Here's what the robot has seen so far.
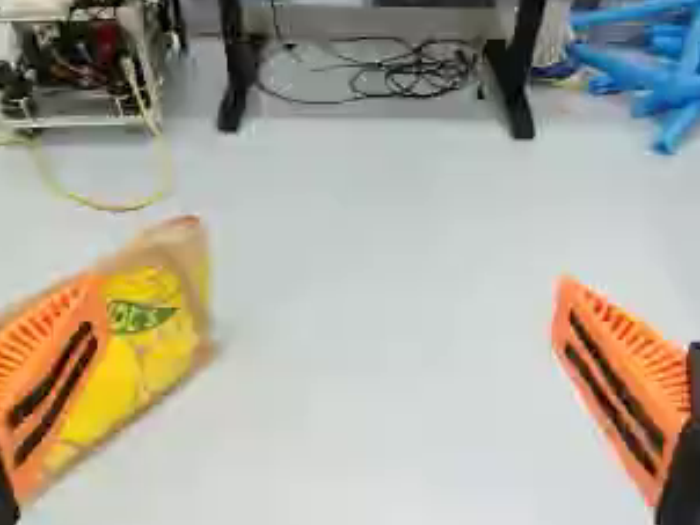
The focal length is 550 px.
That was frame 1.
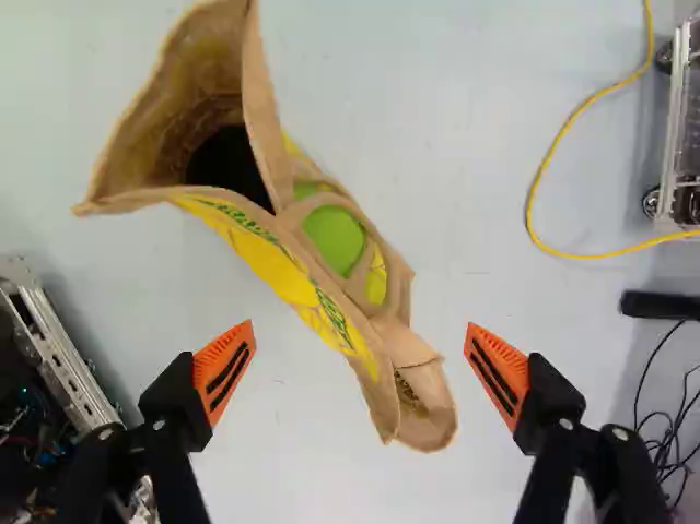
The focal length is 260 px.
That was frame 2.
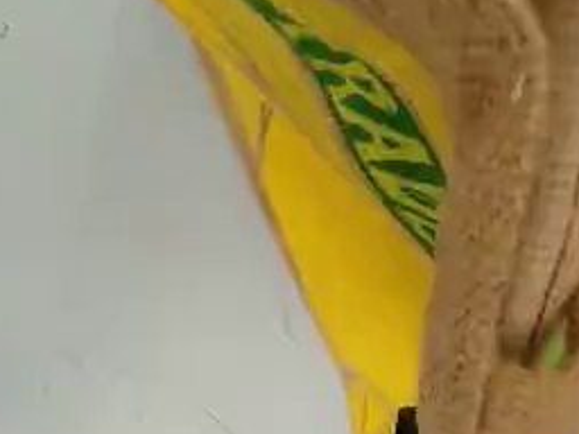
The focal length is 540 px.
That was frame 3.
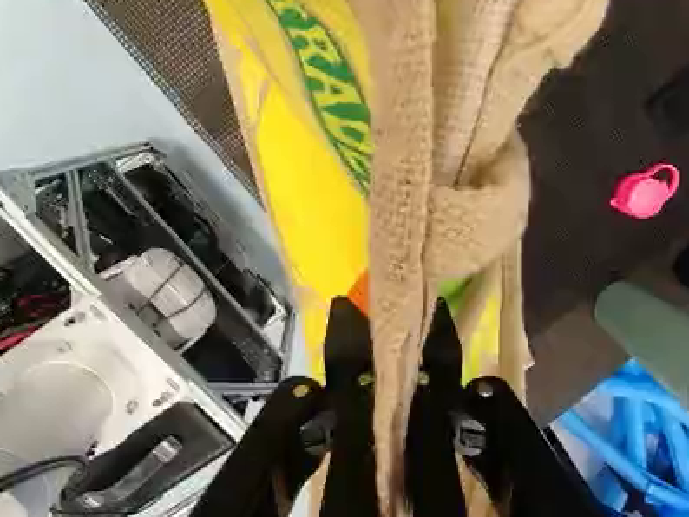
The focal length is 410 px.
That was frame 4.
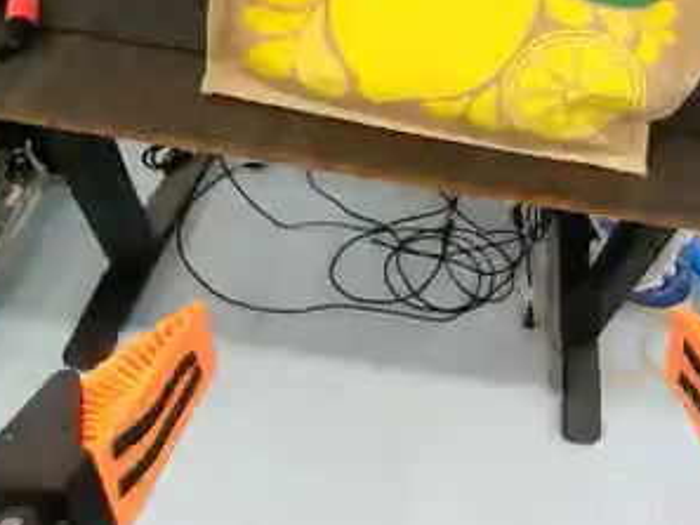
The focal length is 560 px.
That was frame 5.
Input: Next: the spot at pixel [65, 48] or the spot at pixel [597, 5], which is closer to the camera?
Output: spot at pixel [597, 5]
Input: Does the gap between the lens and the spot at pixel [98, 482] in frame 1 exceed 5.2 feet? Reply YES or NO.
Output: NO
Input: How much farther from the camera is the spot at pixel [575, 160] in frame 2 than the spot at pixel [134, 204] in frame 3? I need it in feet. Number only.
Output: 0.5
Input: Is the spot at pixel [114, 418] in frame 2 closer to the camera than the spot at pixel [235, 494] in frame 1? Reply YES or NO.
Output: YES
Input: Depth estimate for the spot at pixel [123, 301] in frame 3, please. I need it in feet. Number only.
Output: 1.4
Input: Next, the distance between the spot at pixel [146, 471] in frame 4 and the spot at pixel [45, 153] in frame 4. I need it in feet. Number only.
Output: 2.6
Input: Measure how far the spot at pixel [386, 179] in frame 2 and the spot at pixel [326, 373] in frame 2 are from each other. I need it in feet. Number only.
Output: 1.4
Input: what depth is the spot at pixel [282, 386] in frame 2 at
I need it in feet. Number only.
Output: 1.9
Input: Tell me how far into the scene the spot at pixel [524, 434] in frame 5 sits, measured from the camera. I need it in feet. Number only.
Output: 3.4
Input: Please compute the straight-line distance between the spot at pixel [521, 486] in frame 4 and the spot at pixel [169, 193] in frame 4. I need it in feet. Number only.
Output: 3.5
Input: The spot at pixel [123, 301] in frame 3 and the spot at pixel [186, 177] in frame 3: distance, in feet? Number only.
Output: 0.3
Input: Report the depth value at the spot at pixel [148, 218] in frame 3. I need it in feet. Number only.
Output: 1.4
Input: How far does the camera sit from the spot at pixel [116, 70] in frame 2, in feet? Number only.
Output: 1.4
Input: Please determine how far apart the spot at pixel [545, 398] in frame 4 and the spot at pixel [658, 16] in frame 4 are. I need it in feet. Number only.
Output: 1.7
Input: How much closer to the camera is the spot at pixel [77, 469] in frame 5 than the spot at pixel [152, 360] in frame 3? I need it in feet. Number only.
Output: 1.0
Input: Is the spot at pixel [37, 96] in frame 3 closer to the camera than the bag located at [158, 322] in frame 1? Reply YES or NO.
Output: YES
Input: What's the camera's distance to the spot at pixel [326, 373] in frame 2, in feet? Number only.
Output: 1.9
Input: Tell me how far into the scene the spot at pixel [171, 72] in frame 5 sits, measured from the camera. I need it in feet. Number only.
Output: 1.9
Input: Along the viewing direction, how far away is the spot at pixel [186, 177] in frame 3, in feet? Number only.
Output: 1.3
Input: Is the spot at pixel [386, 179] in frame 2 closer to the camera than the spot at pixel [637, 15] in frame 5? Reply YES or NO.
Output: NO
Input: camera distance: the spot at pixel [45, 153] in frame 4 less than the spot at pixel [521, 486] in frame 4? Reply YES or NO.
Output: NO
